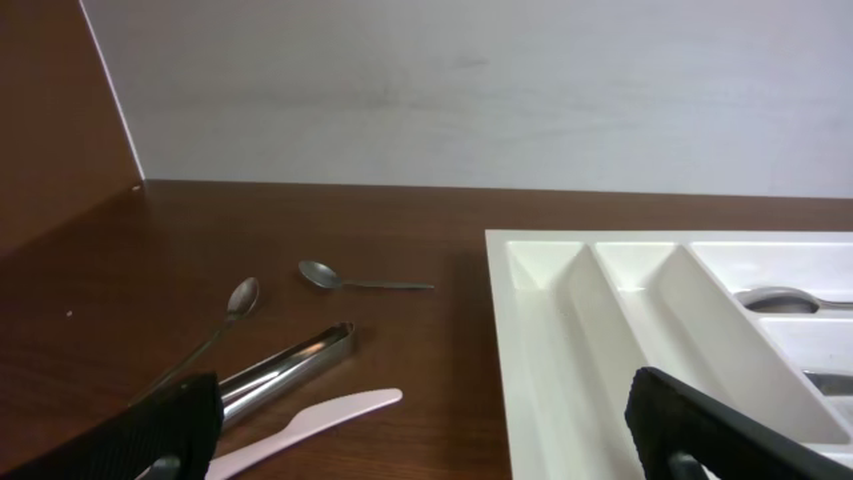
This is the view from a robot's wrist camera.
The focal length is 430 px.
The lateral shift required before the jaws line up with the pale utensil at <341, 408> is 0.06 m left.
